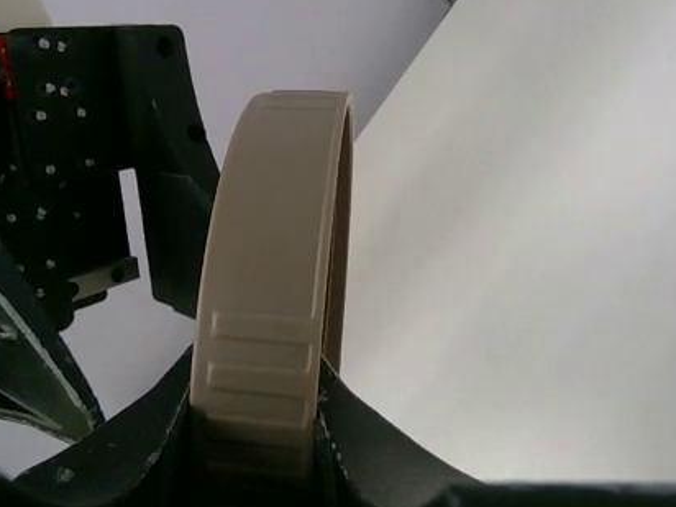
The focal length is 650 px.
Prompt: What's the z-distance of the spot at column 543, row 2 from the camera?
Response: Looks like 26.6 inches.

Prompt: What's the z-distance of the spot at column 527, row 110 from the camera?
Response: Looks like 23.4 inches.

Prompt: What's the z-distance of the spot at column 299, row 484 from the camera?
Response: Looks like 2.8 inches.

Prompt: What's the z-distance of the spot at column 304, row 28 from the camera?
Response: Looks like 31.9 inches.

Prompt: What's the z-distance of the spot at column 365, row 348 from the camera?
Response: Looks like 22.6 inches.

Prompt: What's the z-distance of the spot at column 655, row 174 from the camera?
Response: Looks like 18.1 inches.

